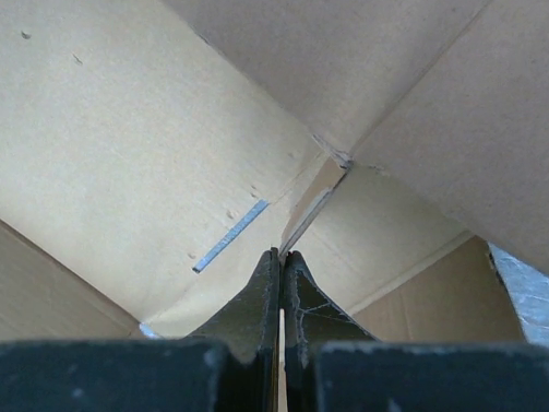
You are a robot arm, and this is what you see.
how much further is the spot at pixel (x=91, y=195) than the spot at pixel (x=378, y=99) from the cam
Measure in mm.
about 112 mm
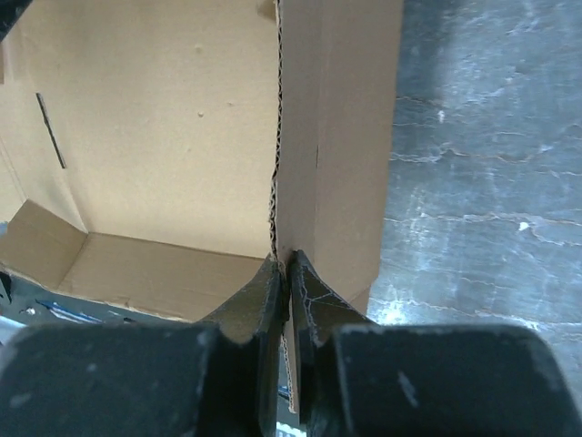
how much further is the spot at pixel (x=121, y=311) than the spot at pixel (x=469, y=240) from the cam
Measure in mm.
about 145 mm
